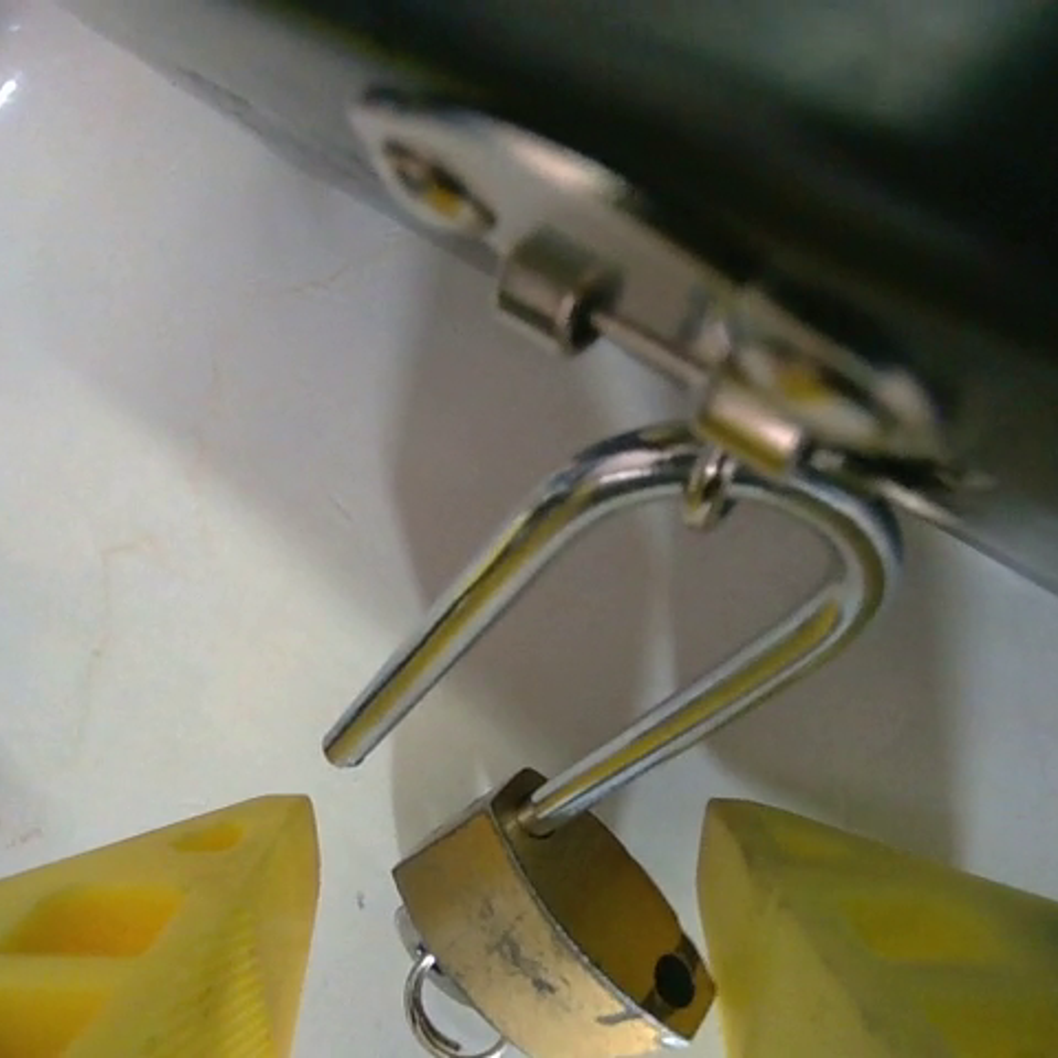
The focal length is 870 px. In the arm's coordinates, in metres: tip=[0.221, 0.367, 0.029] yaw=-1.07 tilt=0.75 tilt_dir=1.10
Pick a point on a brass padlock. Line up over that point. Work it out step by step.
Brass padlock: at (558, 937)
Spot straight below the gripper: (510, 838)
Error right in the picture ≈ 0.008 m
Error up in the picture ≈ -0.008 m
Picture right, in the arm's axes = (cos(yaw), sin(yaw)) = (cos(-1.07), sin(-1.07)) = (0.480, -0.877)
Picture up, in the arm's axes = (-sin(yaw), cos(yaw)) = (0.877, 0.480)
Move = error right × picture right + error up × picture up = 0.008 × (0.480, -0.877) + (-0.008) × (0.877, 0.480) = (-0.003, -0.011) m
Target = tip + move = (0.221, 0.367) + (-0.003, -0.011) = (0.218, 0.356) m
Length of the move = √((-0.003)² + (-0.011)²) = 0.011 m
Already lined up (within 0.02 m)? 0.011 < 0.02, so yes
